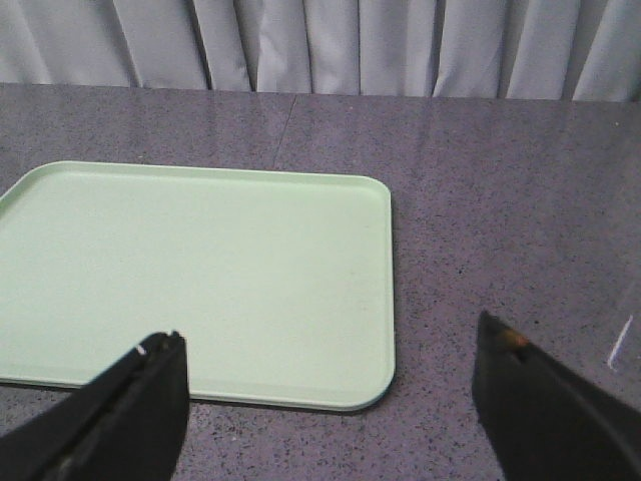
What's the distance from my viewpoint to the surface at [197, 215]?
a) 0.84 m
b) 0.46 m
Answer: b)
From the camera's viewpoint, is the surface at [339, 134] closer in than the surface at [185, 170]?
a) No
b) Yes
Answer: a)
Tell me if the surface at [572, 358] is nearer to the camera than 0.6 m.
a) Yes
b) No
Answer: a)
